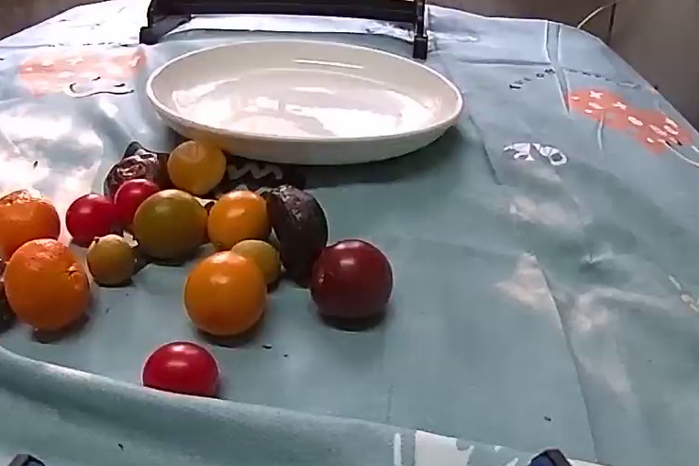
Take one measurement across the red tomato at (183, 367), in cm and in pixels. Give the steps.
Physical size ~ 3.1 cm
Edge pixels: (145, 362), (218, 372)
Apparent size = sqrt((218 - 145)**2 + (372 - 362)**2) = 74 px
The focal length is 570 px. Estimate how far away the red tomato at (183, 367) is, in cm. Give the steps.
Depth = focal length * physical size / apparent size = 570 * 3.1 / 74 = 23.9 cm
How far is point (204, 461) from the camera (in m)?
0.203
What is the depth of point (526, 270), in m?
0.297
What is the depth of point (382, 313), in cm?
27.5
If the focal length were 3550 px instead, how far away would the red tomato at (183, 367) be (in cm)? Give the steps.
Depth = focal length * physical size / apparent size = 3550 * 3.1 / 74 = 148.7 cm
